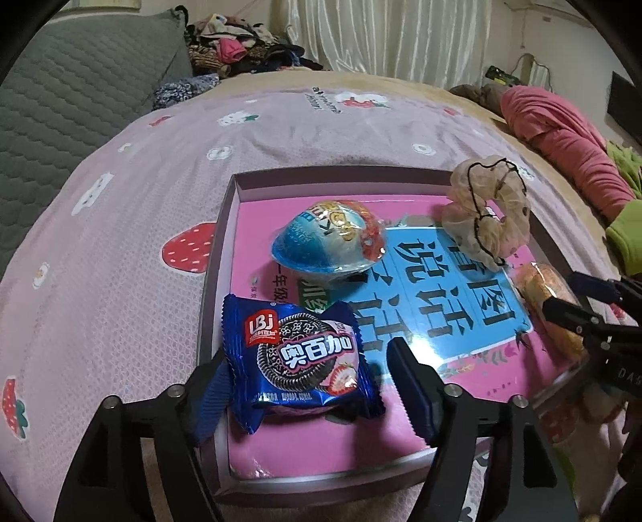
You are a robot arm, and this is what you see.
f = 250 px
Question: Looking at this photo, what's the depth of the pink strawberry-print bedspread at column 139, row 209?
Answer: Estimated at 8.2 inches.

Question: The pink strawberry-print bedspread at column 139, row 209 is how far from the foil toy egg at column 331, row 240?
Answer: ~8.5 inches

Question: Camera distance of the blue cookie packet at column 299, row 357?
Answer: It's roughly 4.0 inches from the lens.

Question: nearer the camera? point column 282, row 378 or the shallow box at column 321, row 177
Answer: Point column 282, row 378 is the nearer one.

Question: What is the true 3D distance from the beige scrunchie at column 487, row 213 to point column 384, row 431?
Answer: They're about 7.3 inches apart.

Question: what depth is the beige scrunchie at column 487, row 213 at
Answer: Maybe 6.8 inches.

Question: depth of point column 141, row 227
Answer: Depth: 7.5 inches.

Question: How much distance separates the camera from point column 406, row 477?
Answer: Estimated at 3.3 inches.

